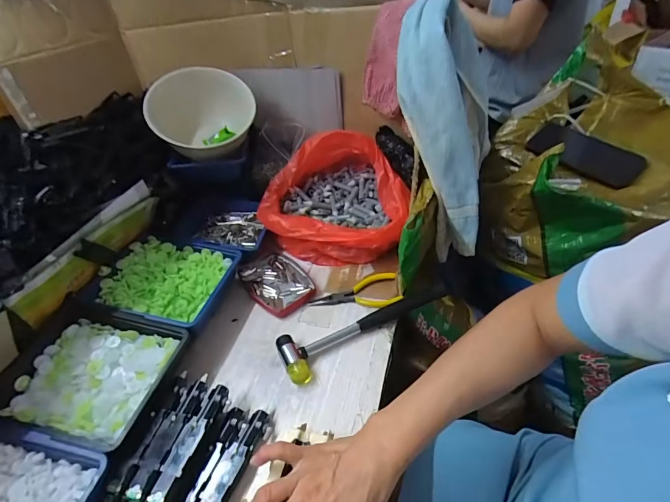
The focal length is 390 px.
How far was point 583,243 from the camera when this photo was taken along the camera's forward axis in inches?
22.22

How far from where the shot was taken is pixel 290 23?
0.635m

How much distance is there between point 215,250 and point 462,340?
36.5 cm

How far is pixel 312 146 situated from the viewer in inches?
25.15

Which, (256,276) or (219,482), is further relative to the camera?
(256,276)

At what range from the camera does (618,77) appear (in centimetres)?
66.1

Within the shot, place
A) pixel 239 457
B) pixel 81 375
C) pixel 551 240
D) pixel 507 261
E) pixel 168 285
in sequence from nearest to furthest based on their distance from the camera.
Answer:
pixel 239 457, pixel 81 375, pixel 168 285, pixel 551 240, pixel 507 261

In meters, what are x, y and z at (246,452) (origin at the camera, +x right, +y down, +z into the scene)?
(-0.087, 0.198, 0.380)

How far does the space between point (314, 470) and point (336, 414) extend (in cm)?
9.4

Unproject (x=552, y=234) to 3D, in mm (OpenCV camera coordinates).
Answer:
(327, -24, 581)

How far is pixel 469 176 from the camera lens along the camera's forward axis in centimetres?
53.9

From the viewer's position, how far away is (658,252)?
0.245 m

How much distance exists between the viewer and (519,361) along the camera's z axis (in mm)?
345

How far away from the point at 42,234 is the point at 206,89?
33.2cm

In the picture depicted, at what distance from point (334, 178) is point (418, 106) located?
23.9cm

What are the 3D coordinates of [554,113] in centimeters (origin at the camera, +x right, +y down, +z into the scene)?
(40.1, -25.1, 70.4)

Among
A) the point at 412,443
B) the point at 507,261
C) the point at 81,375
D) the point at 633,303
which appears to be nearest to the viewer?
the point at 633,303

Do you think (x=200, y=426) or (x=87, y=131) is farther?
(x=87, y=131)

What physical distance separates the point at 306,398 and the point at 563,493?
0.258 meters

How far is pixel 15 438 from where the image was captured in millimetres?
365

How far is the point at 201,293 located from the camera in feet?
1.717

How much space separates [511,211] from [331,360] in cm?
35.6

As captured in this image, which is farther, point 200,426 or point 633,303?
point 200,426
